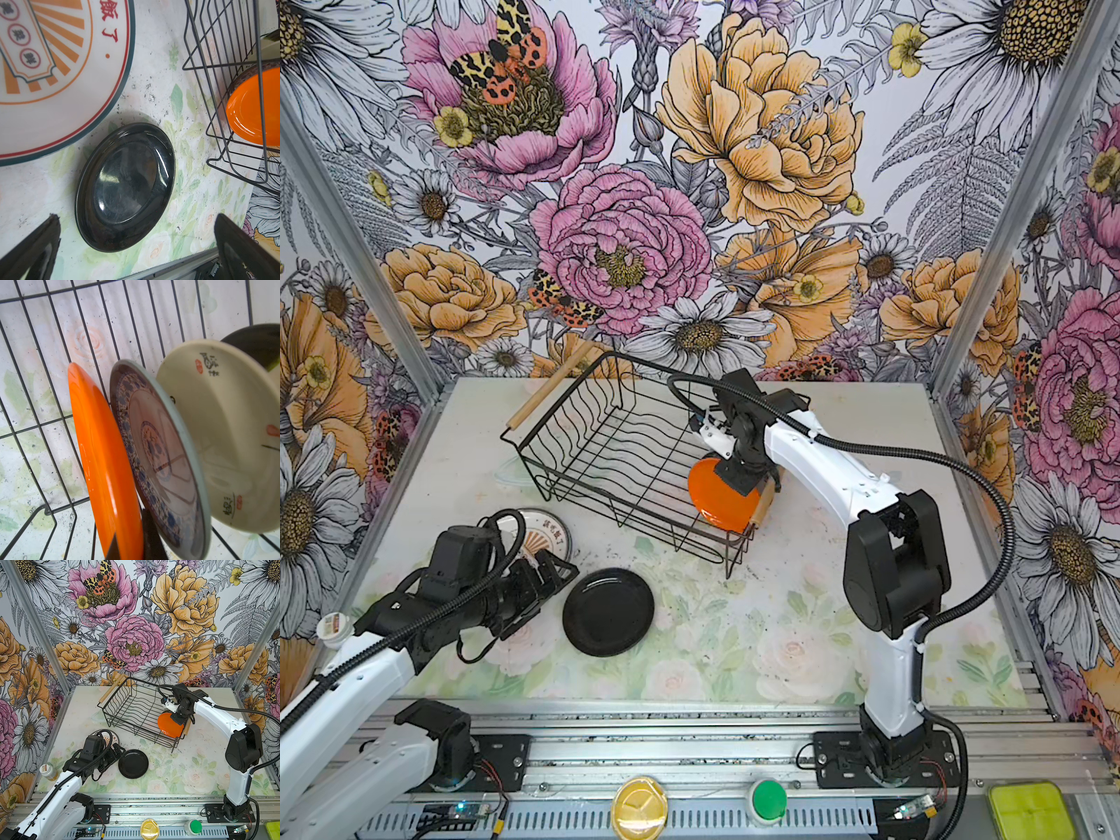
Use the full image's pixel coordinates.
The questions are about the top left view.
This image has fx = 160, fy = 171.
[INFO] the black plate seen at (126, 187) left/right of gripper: left
